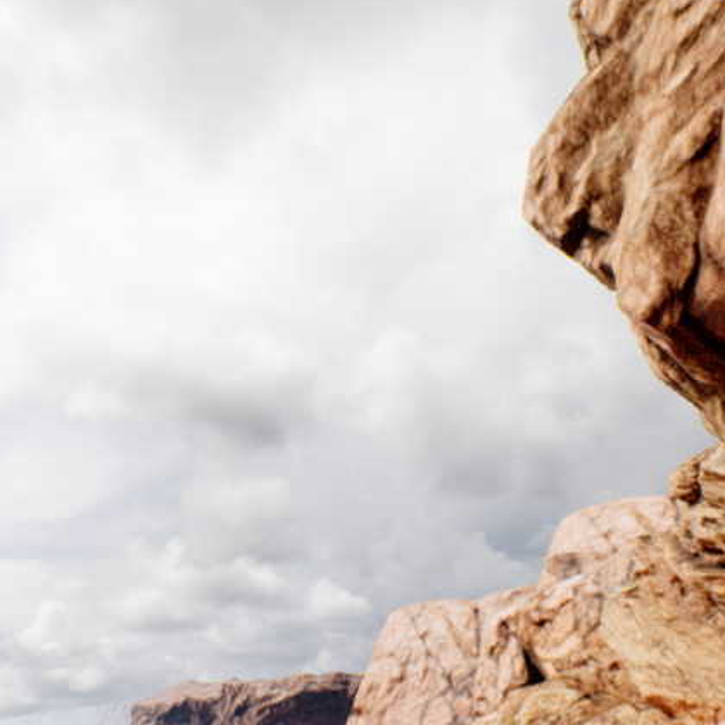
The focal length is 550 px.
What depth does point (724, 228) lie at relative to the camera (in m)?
5.42

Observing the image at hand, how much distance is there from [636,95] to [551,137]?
71.0 inches

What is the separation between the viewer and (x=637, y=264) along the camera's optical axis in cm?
658

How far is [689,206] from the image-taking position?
6.13 metres

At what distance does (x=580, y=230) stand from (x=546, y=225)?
2.92ft

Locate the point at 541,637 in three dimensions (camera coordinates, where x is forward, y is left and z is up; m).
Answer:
(75.12, -23.68, -37.63)

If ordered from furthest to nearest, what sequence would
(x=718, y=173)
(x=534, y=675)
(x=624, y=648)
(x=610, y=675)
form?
(x=534, y=675) → (x=610, y=675) → (x=624, y=648) → (x=718, y=173)

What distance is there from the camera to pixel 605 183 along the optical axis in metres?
8.94

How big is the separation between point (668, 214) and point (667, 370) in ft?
19.4

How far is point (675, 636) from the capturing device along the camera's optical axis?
50031 millimetres

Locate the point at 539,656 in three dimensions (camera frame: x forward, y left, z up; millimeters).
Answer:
(73634, -23042, -39498)

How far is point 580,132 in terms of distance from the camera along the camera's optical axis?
31.5 ft

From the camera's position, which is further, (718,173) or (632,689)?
(632,689)

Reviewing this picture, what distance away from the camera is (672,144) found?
6384 mm

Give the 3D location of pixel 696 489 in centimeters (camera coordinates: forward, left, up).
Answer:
(4474, -2552, -1007)

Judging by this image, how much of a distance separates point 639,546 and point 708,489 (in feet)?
47.2

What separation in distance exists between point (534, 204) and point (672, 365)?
4.07 metres

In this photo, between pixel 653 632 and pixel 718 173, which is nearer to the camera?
pixel 718 173

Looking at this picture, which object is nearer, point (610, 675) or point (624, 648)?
point (624, 648)

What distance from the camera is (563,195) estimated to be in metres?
9.94

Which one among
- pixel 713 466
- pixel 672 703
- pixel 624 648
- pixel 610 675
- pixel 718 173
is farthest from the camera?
pixel 610 675

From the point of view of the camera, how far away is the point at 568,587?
76305 millimetres

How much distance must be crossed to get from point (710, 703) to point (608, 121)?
176ft
